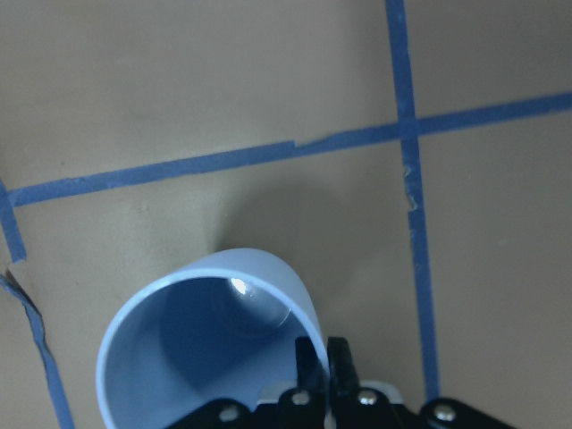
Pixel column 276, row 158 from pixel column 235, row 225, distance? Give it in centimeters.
4.6
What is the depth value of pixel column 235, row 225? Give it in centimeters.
24.4
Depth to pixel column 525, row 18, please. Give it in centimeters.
21.9
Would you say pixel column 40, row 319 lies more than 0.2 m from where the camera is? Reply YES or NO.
YES
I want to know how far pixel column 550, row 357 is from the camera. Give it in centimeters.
25.9
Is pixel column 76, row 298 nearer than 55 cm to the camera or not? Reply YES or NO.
YES
